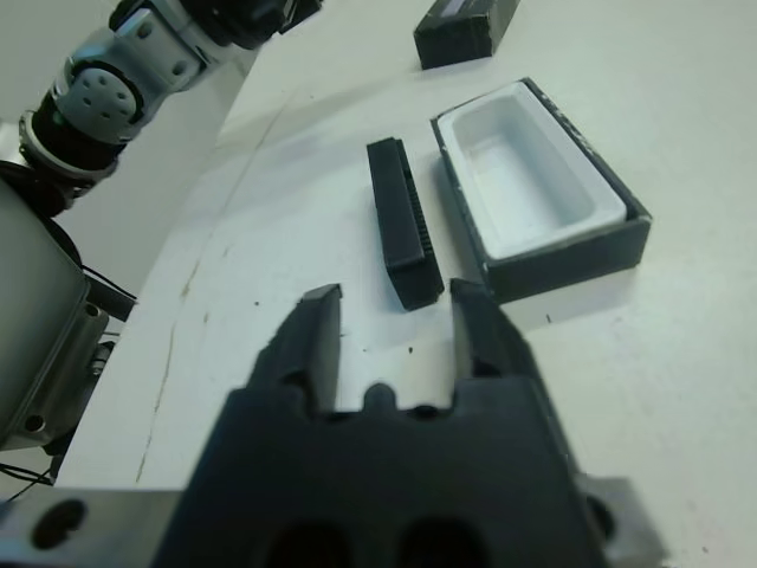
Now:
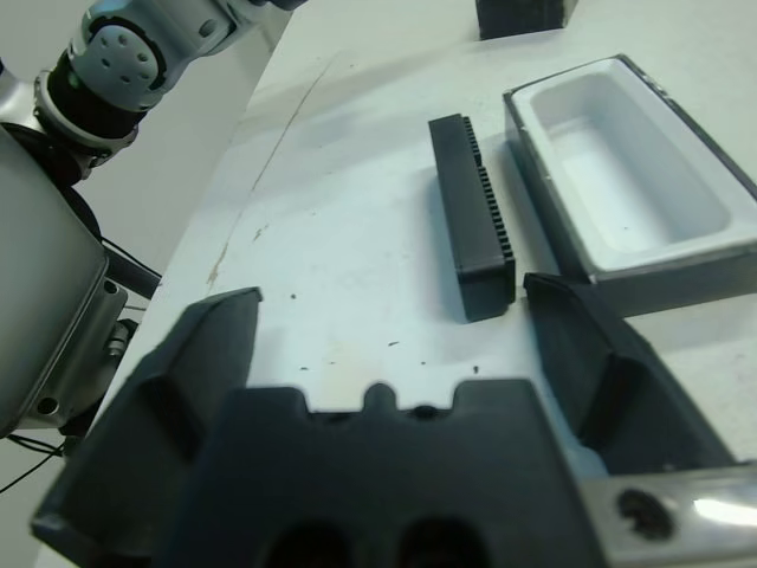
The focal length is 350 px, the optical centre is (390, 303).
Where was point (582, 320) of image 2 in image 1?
[475, 296]
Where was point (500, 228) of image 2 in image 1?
[422, 229]
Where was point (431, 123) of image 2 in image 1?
[368, 147]
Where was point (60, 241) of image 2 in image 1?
[43, 269]
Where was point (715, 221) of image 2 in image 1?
[586, 212]
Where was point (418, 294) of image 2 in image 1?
[363, 292]
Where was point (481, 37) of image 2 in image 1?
[423, 67]
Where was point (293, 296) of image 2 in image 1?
[257, 303]
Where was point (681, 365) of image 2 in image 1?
[570, 331]
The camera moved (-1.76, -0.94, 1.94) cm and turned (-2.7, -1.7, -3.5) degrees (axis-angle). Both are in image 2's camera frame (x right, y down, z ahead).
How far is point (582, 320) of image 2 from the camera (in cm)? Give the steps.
Same point in image 1: (475, 296)
Lens distortion: small
Corrected for the turn = (475, 296) rotated by (2.7, 1.7, 3.5) degrees = (487, 285)
Disparity in x = 487 - 582 = -95 px
Pixels from centre = 487 - 390 = 97 px
Depth = (focal length · move right - pixels from centre · move ahead) / disparity = (350 · (-1.76) - 97 · 1.94) / (-95) = (-616 - 188.18) / (-95) = -804.18 / (-95) = 8.5 cm
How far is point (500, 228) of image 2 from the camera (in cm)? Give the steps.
Same point in image 1: (422, 229)
Lens distortion: small
Corrected for the turn = (422, 229) rotated by (2.7, 1.7, 3.5) degrees = (438, 214)
Disparity in x = 438 - 500 = -62 px
Pixels from centre = 438 - 390 = 48 px
Depth = (focal length · move right - pixels from centre · move ahead) / disparity = (350 · (-1.76) - 48 · 1.94) / (-62) = (-616 - 93.12) / (-62) = -709.12 / (-62) = 11.4 cm
